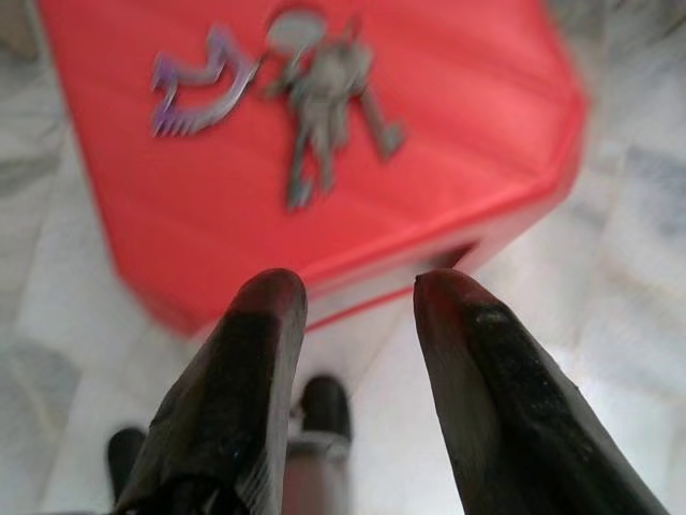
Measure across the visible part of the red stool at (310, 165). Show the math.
True size ~ 25.3 cm
Edges: (87, 165), (577, 165)
Size in pixels = 577 - 87 = 490 px
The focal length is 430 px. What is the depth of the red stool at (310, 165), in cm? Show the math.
Depth = focal length * true size / size in pixels = 430 * 25.3 / 490 = 22.2 cm
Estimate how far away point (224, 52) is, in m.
0.226
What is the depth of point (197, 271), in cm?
21.3
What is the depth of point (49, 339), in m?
0.639
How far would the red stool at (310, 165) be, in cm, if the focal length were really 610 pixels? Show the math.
Depth = focal length * true size / size in pixels = 610 * 25.3 / 490 = 31.5 cm
